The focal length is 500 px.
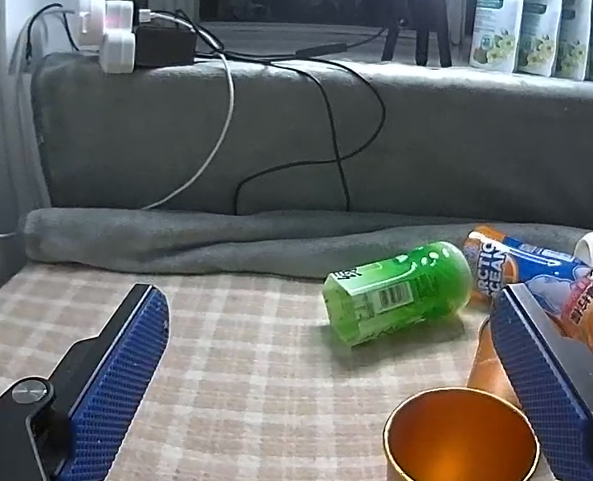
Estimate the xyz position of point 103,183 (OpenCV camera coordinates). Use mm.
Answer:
(-212, -57, 510)

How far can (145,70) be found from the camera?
1.507 feet

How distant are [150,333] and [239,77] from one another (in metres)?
0.394

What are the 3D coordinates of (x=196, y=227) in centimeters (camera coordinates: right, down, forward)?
(-9.9, -1.2, 48.1)

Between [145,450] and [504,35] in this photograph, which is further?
[504,35]

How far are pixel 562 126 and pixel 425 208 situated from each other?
0.577 ft

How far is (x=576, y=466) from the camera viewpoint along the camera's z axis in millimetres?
67

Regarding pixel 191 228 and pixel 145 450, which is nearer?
pixel 145 450

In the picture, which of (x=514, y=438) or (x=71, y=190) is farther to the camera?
(x=71, y=190)

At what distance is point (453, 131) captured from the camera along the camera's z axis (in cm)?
46.9

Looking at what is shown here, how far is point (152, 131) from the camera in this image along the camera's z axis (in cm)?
48.2

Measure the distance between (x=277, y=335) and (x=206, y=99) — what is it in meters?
0.236

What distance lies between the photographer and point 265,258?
0.481 m

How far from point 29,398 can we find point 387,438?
16.4 centimetres

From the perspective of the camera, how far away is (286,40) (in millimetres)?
1152

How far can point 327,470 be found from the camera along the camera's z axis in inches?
11.16

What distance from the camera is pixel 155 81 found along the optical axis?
461 mm

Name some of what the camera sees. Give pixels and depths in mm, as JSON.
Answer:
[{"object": "green bottle", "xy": [396, 291], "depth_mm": 382}, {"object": "orange metal cup", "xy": [456, 475], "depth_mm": 244}]
